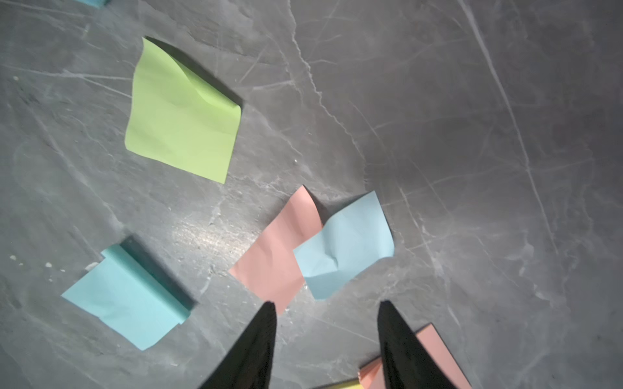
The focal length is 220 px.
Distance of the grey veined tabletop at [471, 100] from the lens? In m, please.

~0.159 m.

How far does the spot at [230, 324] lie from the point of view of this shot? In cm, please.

~18.5 cm.

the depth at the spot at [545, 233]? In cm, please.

~17.5 cm.

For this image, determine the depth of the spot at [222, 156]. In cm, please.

~16.3 cm.

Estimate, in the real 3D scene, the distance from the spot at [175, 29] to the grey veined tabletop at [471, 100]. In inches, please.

~8.4 in.

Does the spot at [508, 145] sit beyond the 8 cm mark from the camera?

Yes.

